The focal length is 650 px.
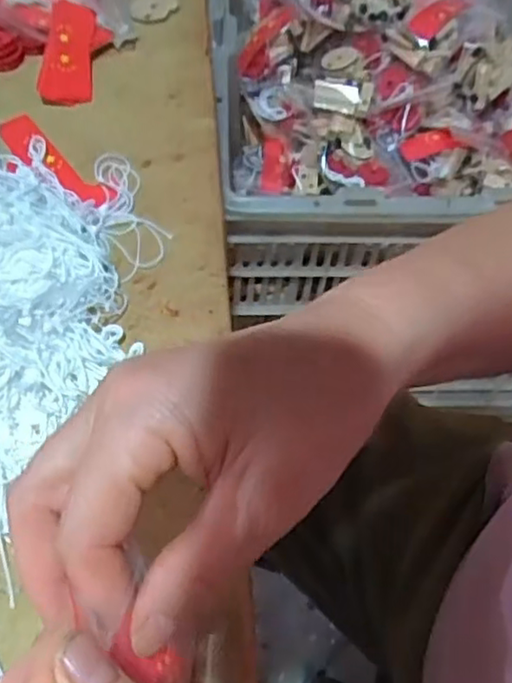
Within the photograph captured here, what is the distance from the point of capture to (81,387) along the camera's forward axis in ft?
1.049

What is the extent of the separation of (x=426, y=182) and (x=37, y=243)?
42.0 centimetres

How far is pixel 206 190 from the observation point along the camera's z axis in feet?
1.358

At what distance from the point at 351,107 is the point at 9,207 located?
1.240 feet

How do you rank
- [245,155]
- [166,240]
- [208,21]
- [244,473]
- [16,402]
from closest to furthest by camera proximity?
[244,473]
[16,402]
[166,240]
[208,21]
[245,155]

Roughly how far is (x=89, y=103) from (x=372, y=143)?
28.9 centimetres

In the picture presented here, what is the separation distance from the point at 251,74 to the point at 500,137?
0.249m

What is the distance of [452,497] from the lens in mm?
463

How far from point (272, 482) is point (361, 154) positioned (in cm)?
50.5

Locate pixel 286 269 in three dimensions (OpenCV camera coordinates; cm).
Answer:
(2.7, -6.5, 61.0)

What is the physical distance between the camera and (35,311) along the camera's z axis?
32.2cm

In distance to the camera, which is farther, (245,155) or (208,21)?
(245,155)

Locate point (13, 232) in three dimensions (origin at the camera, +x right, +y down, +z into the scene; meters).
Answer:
(-0.132, -0.059, 0.348)

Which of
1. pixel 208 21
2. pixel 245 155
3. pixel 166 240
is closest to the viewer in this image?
pixel 166 240

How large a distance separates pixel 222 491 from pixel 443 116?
568 millimetres

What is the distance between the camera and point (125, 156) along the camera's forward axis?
0.429m

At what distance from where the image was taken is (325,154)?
627mm

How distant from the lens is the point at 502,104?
2.272 ft

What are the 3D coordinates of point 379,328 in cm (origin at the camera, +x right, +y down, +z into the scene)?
(3.9, -0.4, 21.2)

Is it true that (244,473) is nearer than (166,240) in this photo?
Yes

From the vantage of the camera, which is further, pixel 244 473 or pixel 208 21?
pixel 208 21

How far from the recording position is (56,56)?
0.473 metres

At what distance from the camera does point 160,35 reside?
0.507 m
